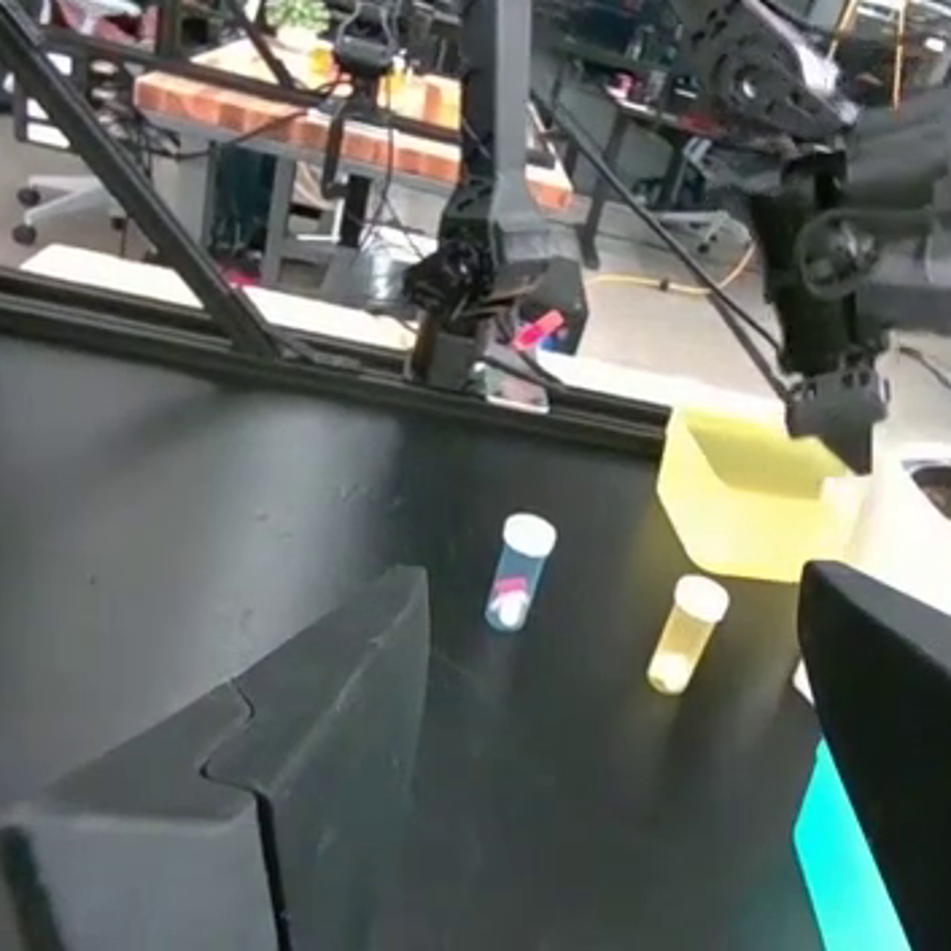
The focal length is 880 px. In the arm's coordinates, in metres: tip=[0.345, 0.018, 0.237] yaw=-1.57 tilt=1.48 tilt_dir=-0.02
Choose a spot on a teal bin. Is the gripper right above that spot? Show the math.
Teal bin: at (844, 884)
Going straight down, the gripper lands: below the image
Error right in the image ≈ 0.163 m
Error up in the image ≈ 0.147 m
Image right, in the arm's axes = (cos(yaw), sin(yaw)) = (cos(-1.57), sin(-1.57)) = (0.001, -1.000)
Image up, in the arm's axes = (-sin(yaw), cos(yaw)) = (1.000, 0.001)
Move = error right · image right + error up · image up = 0.163 · (0.001, -1.000) + 0.147 · (1.000, 0.001) = (0.147, -0.163) m
Goal = tip + move = (0.345, 0.018) + (0.147, -0.163) = (0.492, -0.145) m
Distance to move = √(0.147² + (-0.163)²) = 0.219 m
Lined up (within 0.02 m)? 0.219 ≥ 0.02, so no
